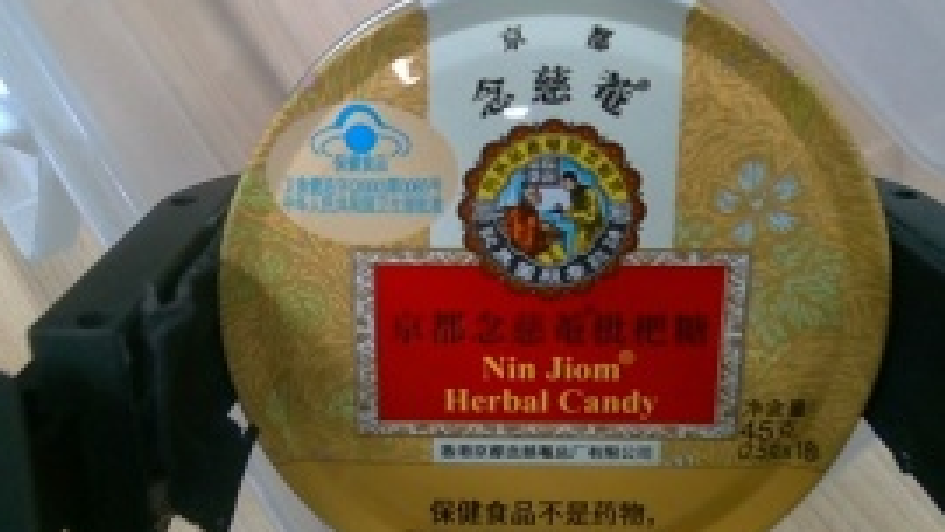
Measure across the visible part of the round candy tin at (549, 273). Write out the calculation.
Actual size ~ 6.0 cm
Edges: (225, 273), (887, 273)
Apparent size = 887 - 225 = 662 px
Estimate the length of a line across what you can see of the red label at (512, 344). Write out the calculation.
Actual size ~ 3.0 cm
Edges: (375, 343), (718, 347)
Apparent size = sqrt((718 - 375)**2 + (347 - 343)**2) = 343 px
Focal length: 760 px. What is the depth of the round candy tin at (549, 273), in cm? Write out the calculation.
Distance = focal length * actual size / apparent size = 760 * 6.0 / 662 = 6.9 cm
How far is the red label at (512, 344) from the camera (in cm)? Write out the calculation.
Distance = focal length * actual size / apparent size = 760 * 3.0 / 343 = 6.6 cm
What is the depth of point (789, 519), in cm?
20.5
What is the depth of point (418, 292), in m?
0.068
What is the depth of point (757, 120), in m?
0.065
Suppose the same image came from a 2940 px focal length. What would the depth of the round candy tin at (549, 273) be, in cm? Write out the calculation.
Distance = focal length * actual size / apparent size = 2940 * 6.0 / 662 = 26.6 cm
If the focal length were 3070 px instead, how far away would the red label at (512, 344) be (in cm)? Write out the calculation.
Distance = focal length * actual size / apparent size = 3070 * 3.0 / 343 = 26.9 cm
